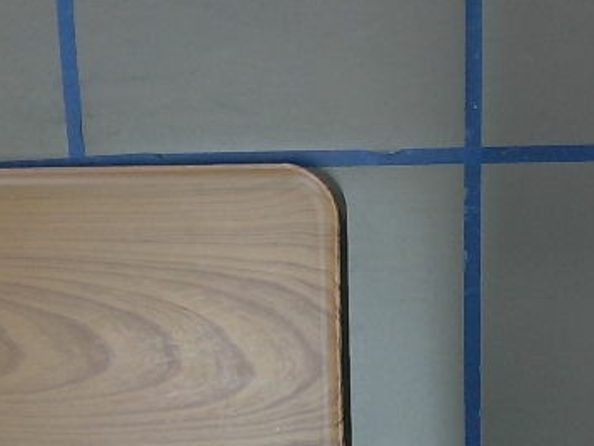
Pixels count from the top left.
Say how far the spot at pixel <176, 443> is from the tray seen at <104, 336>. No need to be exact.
82 mm
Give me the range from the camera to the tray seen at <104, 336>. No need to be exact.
501 mm
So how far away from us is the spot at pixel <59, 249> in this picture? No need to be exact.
502 mm
